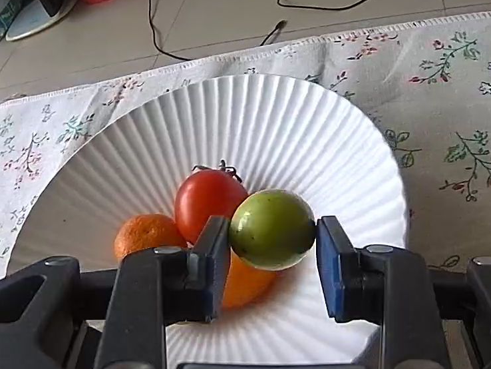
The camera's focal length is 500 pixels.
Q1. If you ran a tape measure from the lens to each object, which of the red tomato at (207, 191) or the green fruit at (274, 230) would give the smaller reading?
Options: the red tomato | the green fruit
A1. the green fruit

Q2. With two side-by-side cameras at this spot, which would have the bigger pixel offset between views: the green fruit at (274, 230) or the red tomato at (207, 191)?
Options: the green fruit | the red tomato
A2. the green fruit

